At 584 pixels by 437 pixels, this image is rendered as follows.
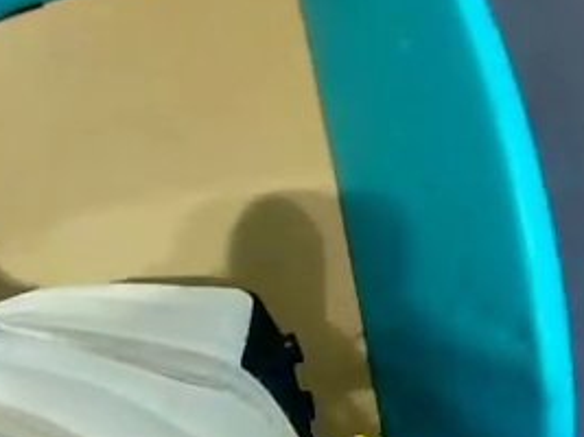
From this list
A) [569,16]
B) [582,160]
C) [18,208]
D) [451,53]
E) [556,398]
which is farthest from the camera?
[569,16]

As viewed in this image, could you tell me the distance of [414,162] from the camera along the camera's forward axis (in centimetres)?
14.1

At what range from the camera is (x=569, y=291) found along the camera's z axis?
0.24 m

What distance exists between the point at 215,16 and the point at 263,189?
0.332 feet

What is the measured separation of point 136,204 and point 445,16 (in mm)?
162

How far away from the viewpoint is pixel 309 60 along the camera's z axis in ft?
0.77

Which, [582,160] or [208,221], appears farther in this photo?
[582,160]

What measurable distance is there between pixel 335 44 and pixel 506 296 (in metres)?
0.14

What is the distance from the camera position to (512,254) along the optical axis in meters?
0.10

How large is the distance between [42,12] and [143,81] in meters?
0.09

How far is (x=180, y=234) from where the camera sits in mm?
214

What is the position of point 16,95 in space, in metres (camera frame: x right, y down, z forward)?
(-0.149, -0.071, 0.213)

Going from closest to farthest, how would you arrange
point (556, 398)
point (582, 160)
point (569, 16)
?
point (556, 398) → point (582, 160) → point (569, 16)

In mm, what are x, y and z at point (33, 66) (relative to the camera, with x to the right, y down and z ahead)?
(-141, -87, 216)

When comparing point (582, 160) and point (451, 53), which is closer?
point (451, 53)

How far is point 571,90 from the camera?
0.27m

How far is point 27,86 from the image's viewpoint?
0.21 m

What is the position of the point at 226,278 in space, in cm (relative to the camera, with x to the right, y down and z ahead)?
(-3.1, 2.8, 21.3)

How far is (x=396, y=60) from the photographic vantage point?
14.0 centimetres

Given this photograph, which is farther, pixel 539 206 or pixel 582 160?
pixel 582 160

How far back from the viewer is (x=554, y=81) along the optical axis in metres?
0.26
